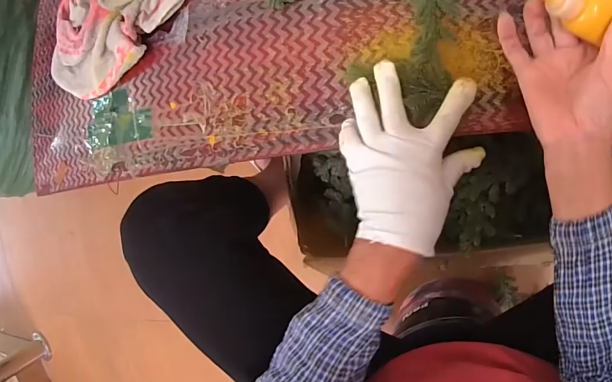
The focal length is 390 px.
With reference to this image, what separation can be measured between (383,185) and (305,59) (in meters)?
0.164

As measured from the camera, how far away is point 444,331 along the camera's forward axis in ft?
1.714

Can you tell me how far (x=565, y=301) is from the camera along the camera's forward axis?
0.263 meters

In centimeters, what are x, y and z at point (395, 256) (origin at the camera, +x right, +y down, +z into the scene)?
(7.1, 5.3, 30.7)

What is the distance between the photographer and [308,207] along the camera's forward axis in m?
0.632

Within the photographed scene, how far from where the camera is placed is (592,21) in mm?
207

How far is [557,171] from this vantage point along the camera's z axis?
252 millimetres

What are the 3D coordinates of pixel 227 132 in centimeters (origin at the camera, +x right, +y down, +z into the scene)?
(-9.0, -6.4, 43.6)

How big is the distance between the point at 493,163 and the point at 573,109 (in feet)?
0.888

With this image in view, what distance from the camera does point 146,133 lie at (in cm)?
47.7

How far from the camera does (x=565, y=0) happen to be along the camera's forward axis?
0.204 meters

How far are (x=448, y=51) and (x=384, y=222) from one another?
179 millimetres

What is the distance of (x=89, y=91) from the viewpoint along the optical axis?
502 millimetres

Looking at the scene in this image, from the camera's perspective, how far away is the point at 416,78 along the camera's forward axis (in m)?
0.346

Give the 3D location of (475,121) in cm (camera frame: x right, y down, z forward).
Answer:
(16.3, -6.9, 35.4)

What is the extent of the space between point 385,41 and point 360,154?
0.406 feet
